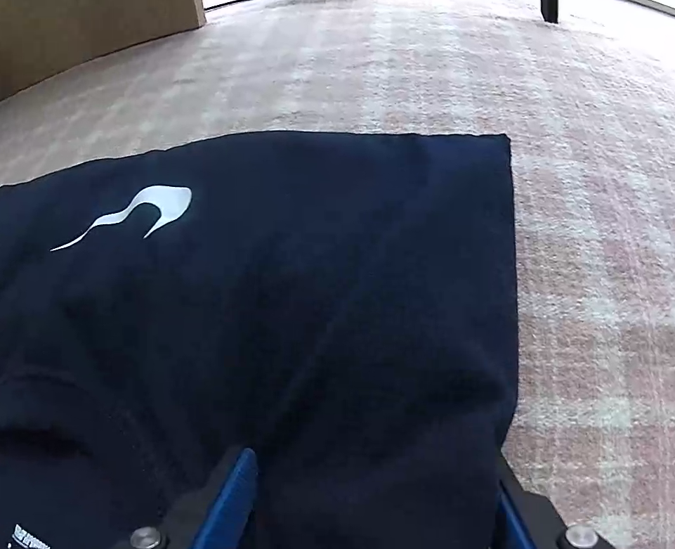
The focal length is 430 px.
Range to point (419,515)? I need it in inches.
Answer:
3.5
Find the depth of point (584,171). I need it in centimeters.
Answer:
16.7
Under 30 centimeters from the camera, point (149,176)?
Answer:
Yep
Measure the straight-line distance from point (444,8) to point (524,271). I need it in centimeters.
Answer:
24.8
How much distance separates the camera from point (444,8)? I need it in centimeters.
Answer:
28.1
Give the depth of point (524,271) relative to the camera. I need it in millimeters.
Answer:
143
